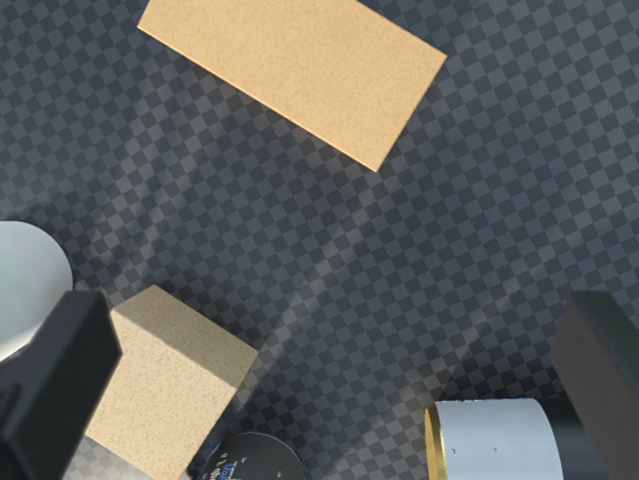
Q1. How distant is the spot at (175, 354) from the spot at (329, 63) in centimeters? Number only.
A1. 18.4

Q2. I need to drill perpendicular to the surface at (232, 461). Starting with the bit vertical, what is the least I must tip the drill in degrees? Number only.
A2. 90

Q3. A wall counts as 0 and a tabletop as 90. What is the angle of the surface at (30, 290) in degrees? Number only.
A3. 4

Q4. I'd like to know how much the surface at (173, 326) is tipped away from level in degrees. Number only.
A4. 90

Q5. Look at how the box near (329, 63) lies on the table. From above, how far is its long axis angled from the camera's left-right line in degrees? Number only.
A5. 31

